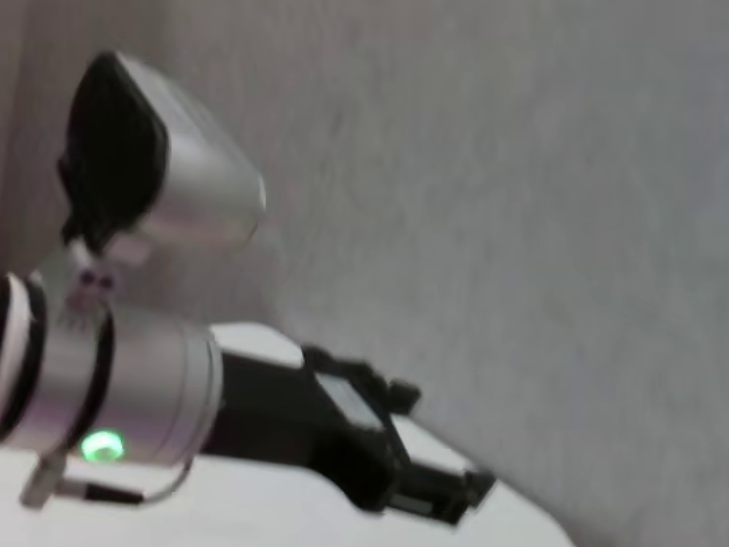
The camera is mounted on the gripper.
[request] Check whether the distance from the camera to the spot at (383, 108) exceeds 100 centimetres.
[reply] No
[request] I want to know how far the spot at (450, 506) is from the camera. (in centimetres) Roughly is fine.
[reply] Approx. 35 centimetres
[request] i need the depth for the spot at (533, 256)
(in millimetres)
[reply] Approx. 680 millimetres
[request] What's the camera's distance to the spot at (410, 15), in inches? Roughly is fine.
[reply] Approx. 30 inches
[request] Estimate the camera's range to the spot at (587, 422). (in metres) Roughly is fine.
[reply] Approx. 0.65 metres
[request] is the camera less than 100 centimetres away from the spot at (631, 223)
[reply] Yes
